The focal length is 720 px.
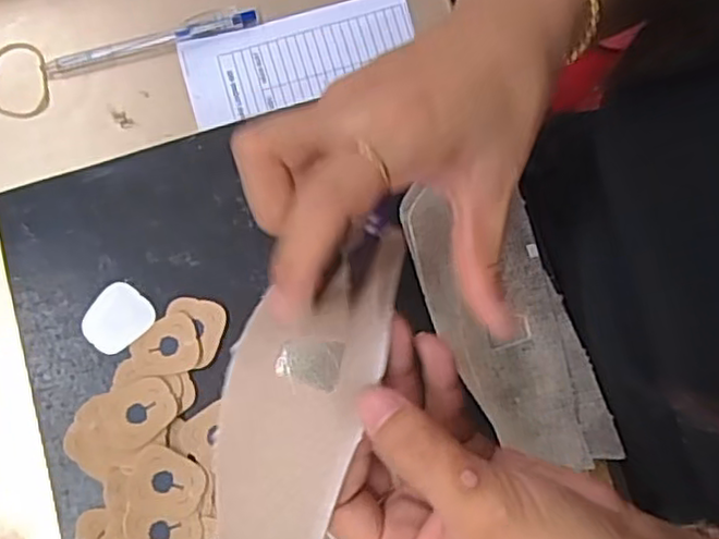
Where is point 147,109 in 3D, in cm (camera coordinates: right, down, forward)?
(-13.5, -10.2, 45.3)

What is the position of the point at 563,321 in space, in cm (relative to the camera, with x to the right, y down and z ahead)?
(11.4, 3.0, 42.0)

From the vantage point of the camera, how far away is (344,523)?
0.796 ft

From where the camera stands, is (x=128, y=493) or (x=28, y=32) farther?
(x=28, y=32)

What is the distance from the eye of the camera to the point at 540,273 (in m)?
0.42

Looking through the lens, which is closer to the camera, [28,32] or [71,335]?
[71,335]

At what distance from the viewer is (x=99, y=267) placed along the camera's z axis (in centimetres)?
40.4

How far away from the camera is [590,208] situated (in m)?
0.41

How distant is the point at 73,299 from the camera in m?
0.40

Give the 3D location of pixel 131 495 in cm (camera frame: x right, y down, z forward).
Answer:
(-11.9, 11.8, 35.9)

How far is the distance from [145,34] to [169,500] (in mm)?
291

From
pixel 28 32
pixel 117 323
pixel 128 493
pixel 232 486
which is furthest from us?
pixel 28 32

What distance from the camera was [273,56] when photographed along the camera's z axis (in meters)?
0.47

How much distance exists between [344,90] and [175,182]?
19.3 cm

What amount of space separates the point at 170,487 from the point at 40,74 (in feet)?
0.90

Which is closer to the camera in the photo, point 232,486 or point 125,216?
point 232,486

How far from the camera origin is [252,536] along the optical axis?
9.89 inches

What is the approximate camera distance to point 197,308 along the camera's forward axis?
0.40 metres

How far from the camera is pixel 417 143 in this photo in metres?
0.24

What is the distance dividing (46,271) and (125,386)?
83 mm

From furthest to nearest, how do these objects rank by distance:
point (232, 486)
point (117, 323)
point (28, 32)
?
point (28, 32)
point (117, 323)
point (232, 486)

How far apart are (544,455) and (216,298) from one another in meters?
0.20
